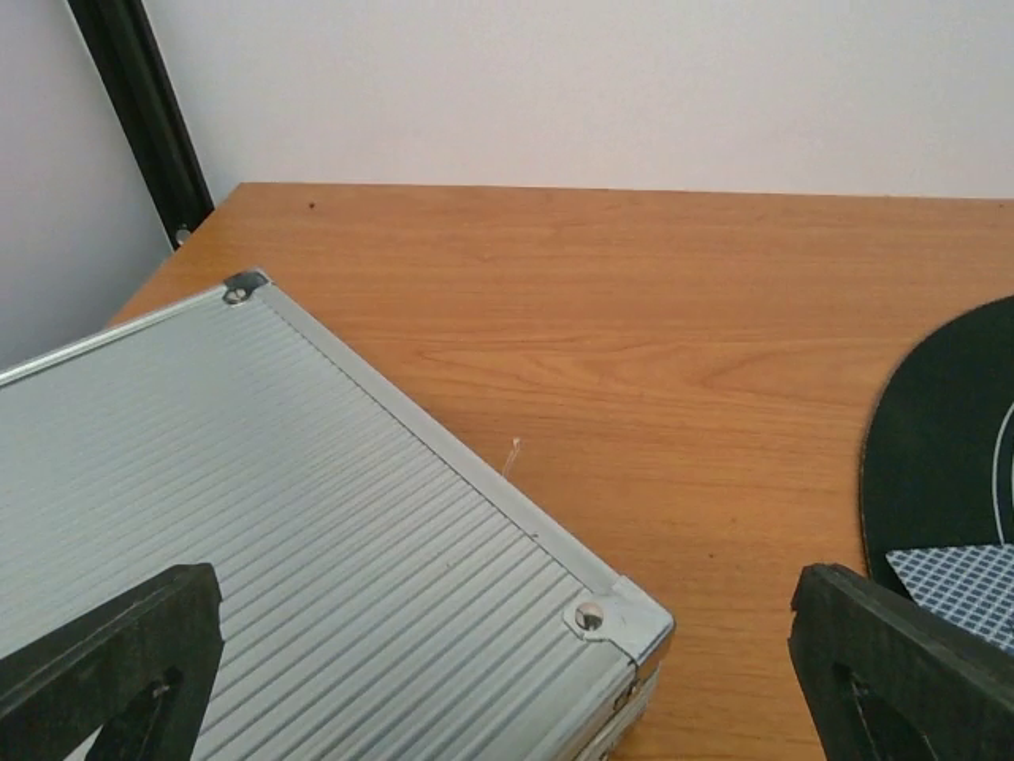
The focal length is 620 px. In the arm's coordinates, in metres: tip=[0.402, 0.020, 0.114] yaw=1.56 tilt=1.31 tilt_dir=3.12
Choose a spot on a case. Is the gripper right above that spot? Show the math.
Case: at (414, 614)
Spot straight below the gripper: (505, 711)
Error right in the picture ≈ -0.020 m
Error up in the picture ≈ 0.020 m
Picture right, in the arm's axes = (cos(yaw), sin(yaw)) = (cos(1.56), sin(1.56)) = (0.011, 1.000)
Picture up, in the arm's axes = (-sin(yaw), cos(yaw)) = (-1.000, 0.011)
Move = error right · picture right + error up · picture up = -0.020 · (0.011, 1.000) + 0.020 · (-1.000, 0.011) = (-0.020, -0.020) m
New position = tip + move = (0.402, 0.020) + (-0.020, -0.020) = (0.382, 0.000) m
Distance to move = √((-0.020)² + (-0.020)²) = 0.028 m
Lined up (within 0.02 m)? 0.028 ≥ 0.02, so no
